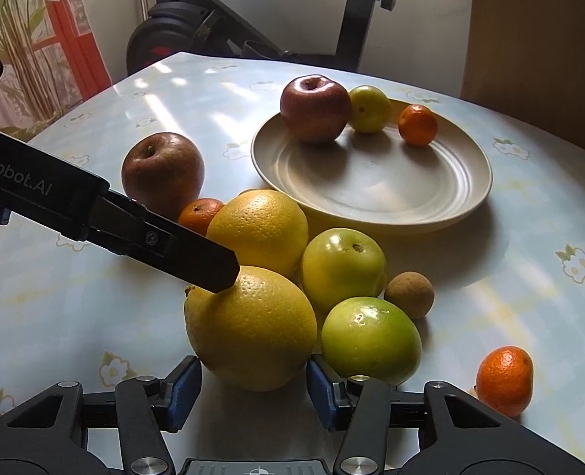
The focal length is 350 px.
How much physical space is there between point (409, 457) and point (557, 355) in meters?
0.120

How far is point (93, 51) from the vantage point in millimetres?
757

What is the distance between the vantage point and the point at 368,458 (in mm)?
58

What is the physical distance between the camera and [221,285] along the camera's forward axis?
122mm

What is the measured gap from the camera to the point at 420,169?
0.957 feet

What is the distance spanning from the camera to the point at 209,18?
861 millimetres

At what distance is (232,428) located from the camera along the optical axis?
6.15 inches

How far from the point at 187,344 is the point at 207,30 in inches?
37.94

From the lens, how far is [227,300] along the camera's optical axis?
123mm

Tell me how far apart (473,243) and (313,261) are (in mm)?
135

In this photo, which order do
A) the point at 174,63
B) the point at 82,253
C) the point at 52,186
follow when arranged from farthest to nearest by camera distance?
the point at 174,63, the point at 82,253, the point at 52,186

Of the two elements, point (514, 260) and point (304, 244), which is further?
point (514, 260)

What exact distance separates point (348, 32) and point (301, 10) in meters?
0.386

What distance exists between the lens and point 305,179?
0.289 m

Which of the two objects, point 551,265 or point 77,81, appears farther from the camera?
point 77,81

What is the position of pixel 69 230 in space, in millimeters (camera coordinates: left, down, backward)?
(64, -4, -89)

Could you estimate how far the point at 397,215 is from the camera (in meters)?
0.253

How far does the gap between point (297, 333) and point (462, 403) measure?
0.065 m

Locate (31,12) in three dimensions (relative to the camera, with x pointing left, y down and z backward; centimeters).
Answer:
(58.8, -57.1, -54.8)

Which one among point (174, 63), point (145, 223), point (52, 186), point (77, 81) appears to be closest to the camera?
point (52, 186)

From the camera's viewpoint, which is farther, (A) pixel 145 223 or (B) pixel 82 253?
(B) pixel 82 253

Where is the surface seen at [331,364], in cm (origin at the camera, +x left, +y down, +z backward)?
(-1.5, 4.7, -12.8)

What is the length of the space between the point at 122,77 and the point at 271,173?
1.263 m
